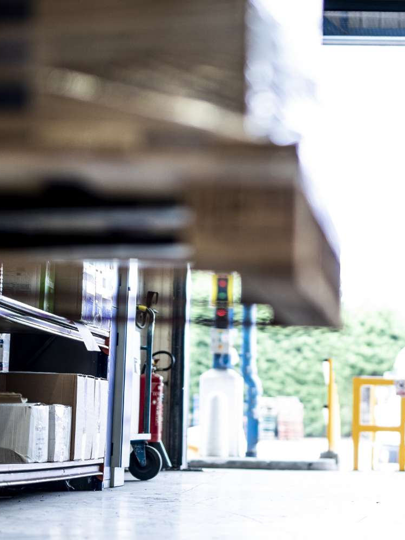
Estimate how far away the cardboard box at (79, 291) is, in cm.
469.5
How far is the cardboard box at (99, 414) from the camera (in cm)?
510.9
